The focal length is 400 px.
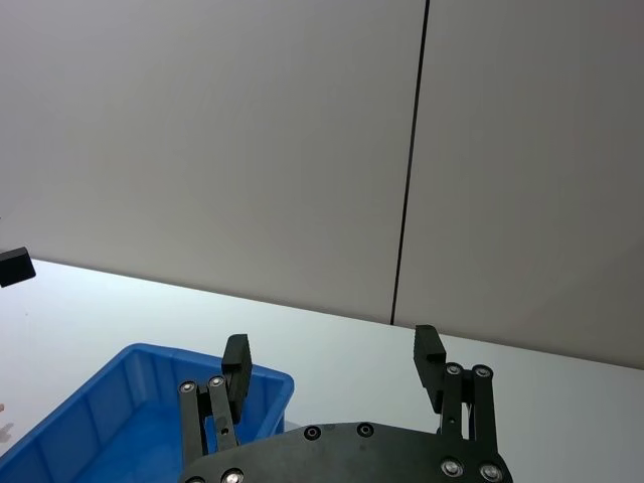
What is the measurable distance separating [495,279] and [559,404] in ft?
0.514

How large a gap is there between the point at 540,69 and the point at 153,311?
1.910 feet

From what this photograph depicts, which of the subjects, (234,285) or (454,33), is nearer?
(454,33)

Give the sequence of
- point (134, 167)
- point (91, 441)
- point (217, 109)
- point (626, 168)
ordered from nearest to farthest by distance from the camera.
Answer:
point (91, 441)
point (626, 168)
point (217, 109)
point (134, 167)

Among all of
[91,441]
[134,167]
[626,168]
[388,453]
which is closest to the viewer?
[388,453]

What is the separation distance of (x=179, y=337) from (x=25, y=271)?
317 millimetres

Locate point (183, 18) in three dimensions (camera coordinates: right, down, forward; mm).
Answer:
(-176, -288, 506)

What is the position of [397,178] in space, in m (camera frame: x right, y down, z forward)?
(0.098, -0.080, 0.501)

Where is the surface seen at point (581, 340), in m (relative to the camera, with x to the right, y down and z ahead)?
(0.336, 0.127, 0.506)

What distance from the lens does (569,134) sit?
0.427 meters

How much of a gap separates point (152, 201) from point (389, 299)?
398 millimetres

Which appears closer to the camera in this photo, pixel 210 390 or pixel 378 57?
pixel 210 390

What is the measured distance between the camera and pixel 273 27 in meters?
0.479

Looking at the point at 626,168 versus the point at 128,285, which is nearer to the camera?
the point at 626,168

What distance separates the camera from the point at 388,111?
475 mm

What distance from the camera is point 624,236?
44.7 centimetres

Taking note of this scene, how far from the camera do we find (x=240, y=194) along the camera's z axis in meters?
0.577

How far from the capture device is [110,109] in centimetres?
58.5

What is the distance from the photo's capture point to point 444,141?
0.469 meters

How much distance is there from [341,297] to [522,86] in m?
0.354

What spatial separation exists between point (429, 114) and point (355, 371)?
319mm

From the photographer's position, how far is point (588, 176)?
436 millimetres

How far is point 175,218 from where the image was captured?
62.6 cm
